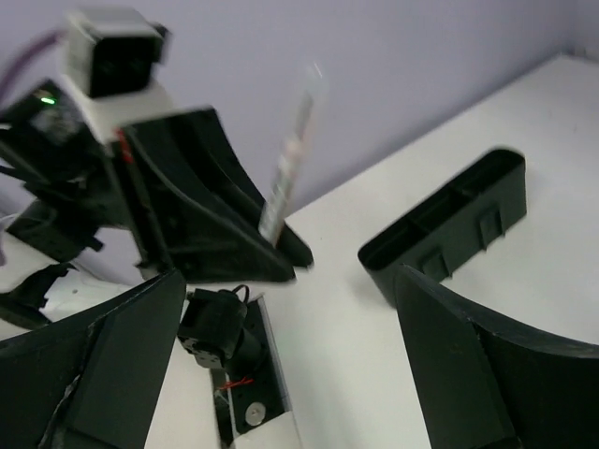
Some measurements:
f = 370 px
narrower than 0.05 m, the long black container? Answer yes or no.
Answer:
no
Measure the long black container for me, longest side. No need to be exact.
Answer:
0.23 m
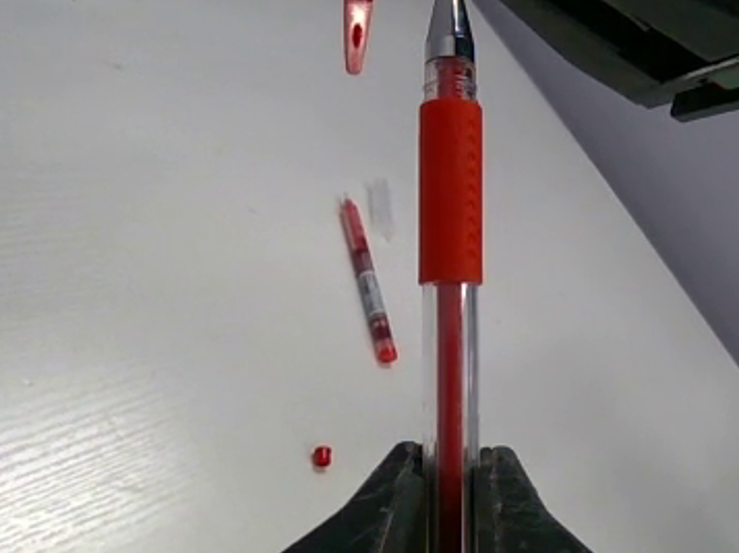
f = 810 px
Measure the red grip for me, longest side. No need to be exact.
Answer:
0.03 m
